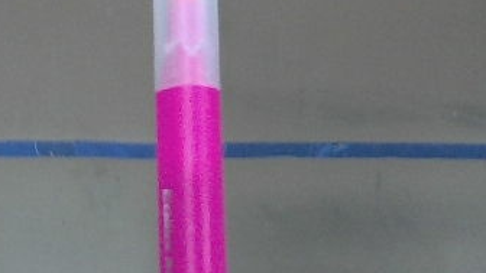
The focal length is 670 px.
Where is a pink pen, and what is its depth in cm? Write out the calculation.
Pixel: (190, 140)
Opposite edges: (159, 216), (222, 213)
Apparent span = sqrt((222 - 159)^2 + (216 - 213)^2) = 63 px
Actual span: about 1.4 cm
Distance = focal length * actual span / apparent span = 670 * 1.4 / 63 = 14.9 cm
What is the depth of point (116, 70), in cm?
37.8
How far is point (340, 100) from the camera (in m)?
0.386
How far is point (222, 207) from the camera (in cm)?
14.9
